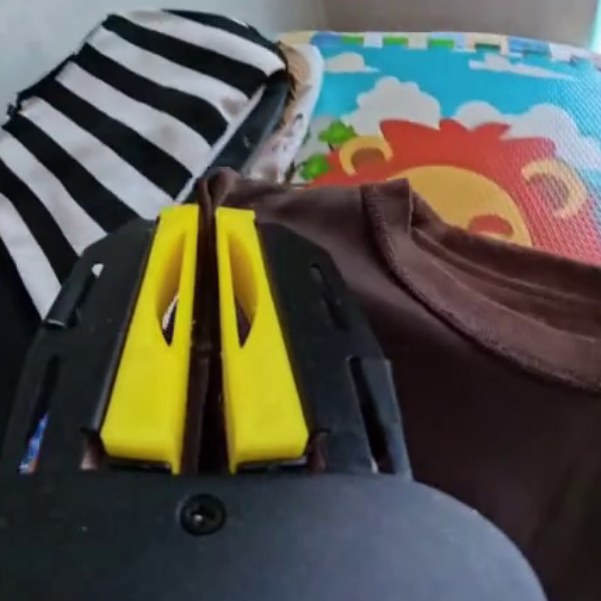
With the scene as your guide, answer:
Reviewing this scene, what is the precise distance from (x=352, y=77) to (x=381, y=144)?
0.169 metres

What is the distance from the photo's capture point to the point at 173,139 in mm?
400

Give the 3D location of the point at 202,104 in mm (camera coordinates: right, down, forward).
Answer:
(-107, -221, 399)

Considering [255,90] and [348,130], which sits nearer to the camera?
[255,90]

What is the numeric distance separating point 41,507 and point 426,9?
1667mm

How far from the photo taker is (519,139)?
0.490m

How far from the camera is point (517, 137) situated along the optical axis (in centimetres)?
49.1

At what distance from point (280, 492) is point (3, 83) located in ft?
2.415

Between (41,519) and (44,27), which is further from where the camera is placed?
(44,27)

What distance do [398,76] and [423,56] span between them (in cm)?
6.7

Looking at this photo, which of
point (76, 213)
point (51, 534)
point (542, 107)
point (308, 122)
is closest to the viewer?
point (51, 534)

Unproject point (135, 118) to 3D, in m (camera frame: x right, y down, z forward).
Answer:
(-0.201, -0.221, 0.420)

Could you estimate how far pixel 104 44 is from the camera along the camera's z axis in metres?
0.439

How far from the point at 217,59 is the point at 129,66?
139 mm

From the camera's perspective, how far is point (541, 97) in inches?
19.69

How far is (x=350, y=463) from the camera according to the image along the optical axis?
0.227 feet

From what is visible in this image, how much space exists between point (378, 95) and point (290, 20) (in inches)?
32.25

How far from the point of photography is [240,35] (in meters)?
0.419

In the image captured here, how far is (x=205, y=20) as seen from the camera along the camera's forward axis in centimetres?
42.8

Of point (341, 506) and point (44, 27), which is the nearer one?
point (341, 506)

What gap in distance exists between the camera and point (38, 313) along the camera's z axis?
14.82 inches

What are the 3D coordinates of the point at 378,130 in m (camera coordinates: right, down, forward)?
(0.127, -0.248, 0.561)

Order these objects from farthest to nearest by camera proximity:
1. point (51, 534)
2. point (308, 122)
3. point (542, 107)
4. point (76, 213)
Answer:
point (308, 122)
point (542, 107)
point (76, 213)
point (51, 534)
